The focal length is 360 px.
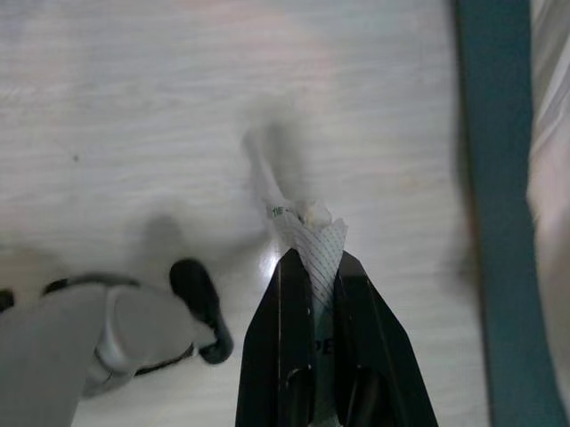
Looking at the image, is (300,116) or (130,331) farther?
(300,116)

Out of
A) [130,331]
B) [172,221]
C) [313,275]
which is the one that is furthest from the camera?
[172,221]

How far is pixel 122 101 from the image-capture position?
23.76 inches

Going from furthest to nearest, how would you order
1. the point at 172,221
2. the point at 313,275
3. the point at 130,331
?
the point at 172,221 → the point at 130,331 → the point at 313,275

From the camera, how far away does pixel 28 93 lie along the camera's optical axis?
600 millimetres

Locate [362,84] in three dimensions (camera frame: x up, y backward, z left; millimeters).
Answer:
(215, -619, -133)

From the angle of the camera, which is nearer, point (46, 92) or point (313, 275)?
point (313, 275)

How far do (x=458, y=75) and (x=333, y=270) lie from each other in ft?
2.14

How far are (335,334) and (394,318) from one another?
0.01m

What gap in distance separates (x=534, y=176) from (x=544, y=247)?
8.1 centimetres

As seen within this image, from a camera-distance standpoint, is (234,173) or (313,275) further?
(234,173)

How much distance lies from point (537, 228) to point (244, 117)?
0.44 metres

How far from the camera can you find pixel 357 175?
60.9 centimetres

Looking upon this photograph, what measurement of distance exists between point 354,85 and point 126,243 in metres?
0.47

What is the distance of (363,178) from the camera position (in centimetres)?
61.0

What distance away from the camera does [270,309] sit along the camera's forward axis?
0.245 ft

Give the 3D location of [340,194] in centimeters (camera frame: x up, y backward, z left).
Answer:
(2.6, -60.5, -9.2)

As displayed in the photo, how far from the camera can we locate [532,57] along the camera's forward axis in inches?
14.29

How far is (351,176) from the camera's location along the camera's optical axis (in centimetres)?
60.8

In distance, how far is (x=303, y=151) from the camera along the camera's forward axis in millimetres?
607

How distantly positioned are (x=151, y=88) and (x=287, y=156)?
25.4 centimetres

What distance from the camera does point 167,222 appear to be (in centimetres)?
59.7

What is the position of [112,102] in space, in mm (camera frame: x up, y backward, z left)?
(180, -603, 290)
